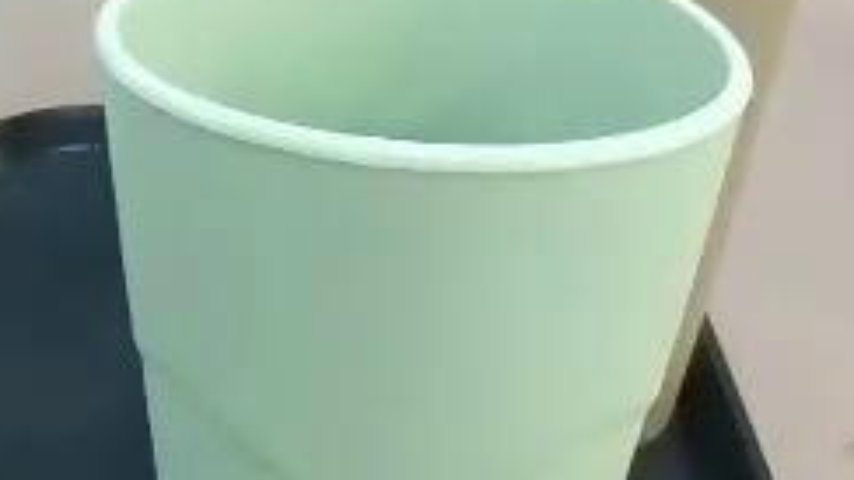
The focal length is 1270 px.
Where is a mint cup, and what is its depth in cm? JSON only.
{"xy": [421, 159], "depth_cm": 12.7}
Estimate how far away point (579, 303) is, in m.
0.140
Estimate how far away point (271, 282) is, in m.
0.142
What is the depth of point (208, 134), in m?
0.135
